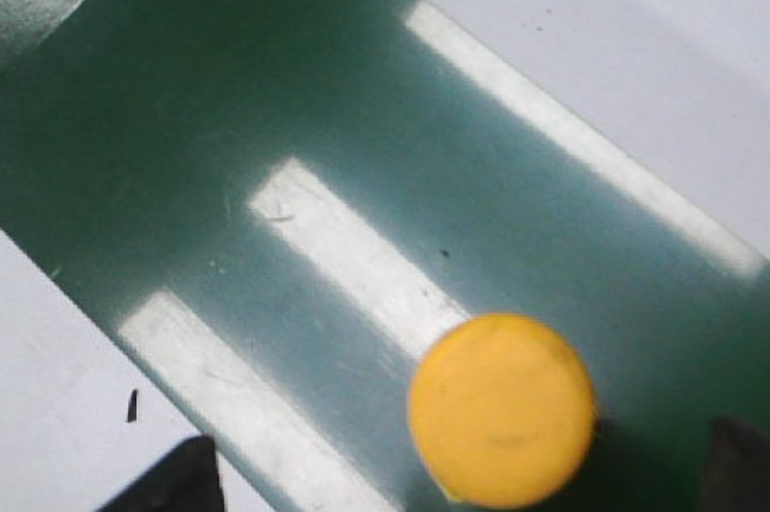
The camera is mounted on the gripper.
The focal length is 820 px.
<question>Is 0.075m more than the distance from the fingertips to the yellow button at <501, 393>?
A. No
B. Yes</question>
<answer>B.</answer>
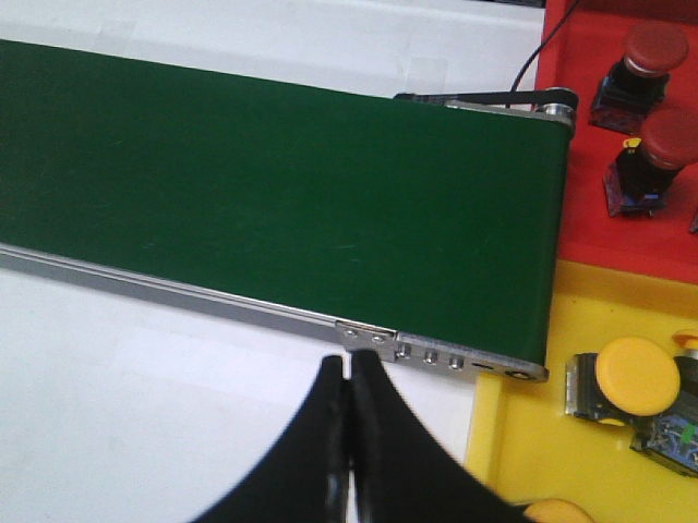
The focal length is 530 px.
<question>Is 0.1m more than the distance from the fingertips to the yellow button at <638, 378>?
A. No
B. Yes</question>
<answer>A.</answer>
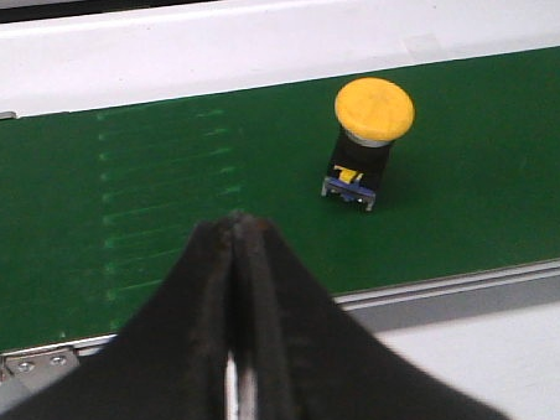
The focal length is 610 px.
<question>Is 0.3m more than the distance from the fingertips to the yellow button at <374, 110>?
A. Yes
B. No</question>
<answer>A.</answer>
